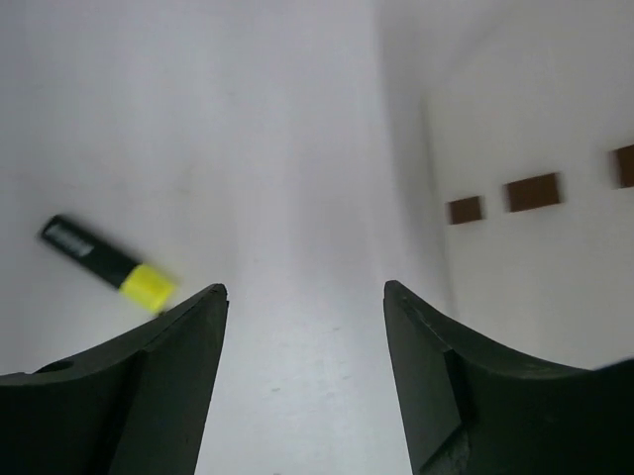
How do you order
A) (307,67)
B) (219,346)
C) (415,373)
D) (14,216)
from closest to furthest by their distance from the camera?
1. (415,373)
2. (219,346)
3. (14,216)
4. (307,67)

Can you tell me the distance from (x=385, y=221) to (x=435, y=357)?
0.29 m

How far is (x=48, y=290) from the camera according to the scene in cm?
29.3

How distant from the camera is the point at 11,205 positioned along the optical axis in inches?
11.51

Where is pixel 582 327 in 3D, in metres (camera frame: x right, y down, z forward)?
(0.158, 0.052, 0.232)

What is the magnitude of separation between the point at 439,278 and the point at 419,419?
28.9cm

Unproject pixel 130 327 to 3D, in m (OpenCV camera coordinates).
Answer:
(-0.148, 0.068, 0.305)

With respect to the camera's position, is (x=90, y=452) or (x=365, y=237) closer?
(x=90, y=452)

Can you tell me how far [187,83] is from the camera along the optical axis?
13.11 inches

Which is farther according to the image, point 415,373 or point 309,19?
point 309,19

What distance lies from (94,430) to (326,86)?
0.35 m

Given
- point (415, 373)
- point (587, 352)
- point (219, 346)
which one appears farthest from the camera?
point (587, 352)

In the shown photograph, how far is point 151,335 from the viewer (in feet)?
0.31

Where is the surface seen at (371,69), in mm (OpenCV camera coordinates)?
(51, -165, 376)

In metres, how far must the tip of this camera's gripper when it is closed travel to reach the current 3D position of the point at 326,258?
0.20

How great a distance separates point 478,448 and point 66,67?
379mm

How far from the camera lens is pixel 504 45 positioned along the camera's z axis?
269 millimetres

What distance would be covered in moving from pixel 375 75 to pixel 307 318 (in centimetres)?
23.8

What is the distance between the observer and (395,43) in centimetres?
38.5

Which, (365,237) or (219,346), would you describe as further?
(365,237)

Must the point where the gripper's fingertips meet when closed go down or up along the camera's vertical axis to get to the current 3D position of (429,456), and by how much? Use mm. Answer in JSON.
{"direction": "down", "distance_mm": 31}

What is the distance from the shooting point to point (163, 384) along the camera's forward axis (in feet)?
0.29

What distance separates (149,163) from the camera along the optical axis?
319 mm

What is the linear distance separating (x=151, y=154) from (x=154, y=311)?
0.13 meters

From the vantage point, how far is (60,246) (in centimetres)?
28.8

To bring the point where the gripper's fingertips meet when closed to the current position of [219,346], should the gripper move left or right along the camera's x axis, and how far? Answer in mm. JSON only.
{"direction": "left", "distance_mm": 29}

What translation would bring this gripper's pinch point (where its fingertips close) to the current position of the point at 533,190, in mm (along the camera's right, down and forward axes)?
(145, -52, 104)
